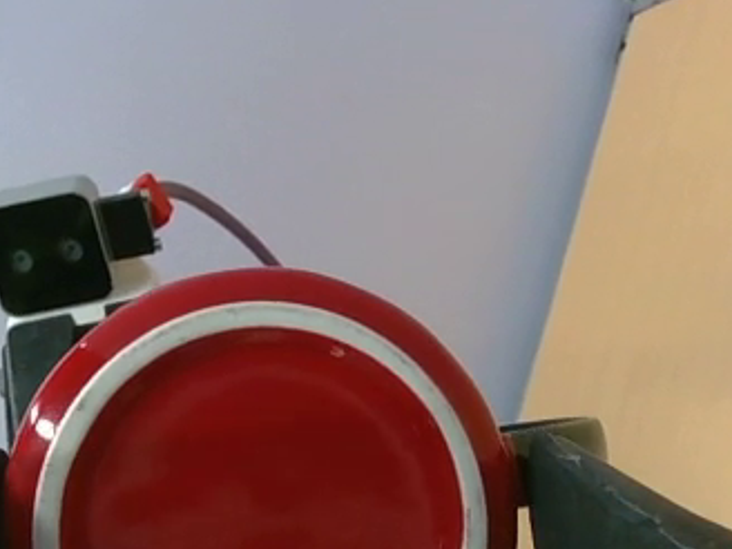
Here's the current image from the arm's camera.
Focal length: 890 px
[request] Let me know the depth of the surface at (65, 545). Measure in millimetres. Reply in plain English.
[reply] Approximately 127 millimetres.
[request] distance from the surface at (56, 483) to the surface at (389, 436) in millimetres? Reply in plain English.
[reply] roughly 51 millimetres
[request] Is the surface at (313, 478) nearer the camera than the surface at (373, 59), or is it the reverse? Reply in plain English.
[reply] It looks like the surface at (313, 478) is nearer.
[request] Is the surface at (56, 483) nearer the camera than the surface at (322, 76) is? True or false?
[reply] True
